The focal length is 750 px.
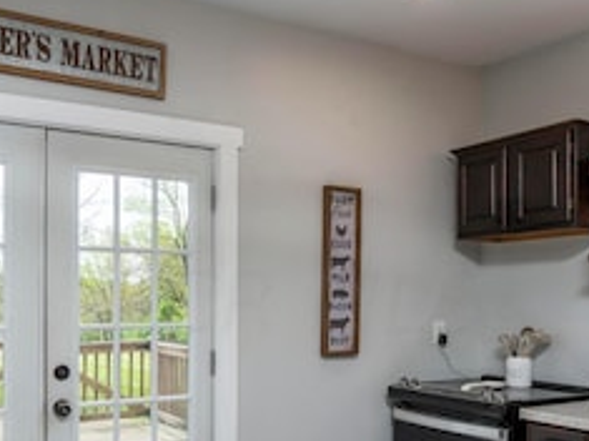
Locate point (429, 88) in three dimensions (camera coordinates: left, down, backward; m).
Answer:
(-0.77, -0.72, -4.27)

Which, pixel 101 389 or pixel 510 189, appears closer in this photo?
pixel 101 389

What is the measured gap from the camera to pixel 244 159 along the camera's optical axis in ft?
11.8

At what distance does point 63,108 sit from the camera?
3190mm

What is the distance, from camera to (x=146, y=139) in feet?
11.1

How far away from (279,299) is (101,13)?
1.50m

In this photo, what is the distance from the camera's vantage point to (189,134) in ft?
11.4

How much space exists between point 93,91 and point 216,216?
0.76 m

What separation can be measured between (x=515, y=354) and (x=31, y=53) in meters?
2.79

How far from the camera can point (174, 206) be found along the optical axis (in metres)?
3.45

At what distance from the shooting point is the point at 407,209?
4119 mm

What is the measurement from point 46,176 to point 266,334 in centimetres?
123

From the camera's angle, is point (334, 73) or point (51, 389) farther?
point (334, 73)

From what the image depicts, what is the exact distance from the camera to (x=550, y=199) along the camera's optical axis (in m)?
3.57

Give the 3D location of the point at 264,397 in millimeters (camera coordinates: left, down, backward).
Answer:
(142, 865, -3560)

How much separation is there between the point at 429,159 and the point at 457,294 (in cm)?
79

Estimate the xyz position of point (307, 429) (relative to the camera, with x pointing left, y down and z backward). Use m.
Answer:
(-0.07, 1.06, -3.66)

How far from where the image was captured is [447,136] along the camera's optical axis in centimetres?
431

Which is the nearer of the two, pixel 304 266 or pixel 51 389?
pixel 51 389

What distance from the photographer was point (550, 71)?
159 inches

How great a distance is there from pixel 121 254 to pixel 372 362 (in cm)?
145
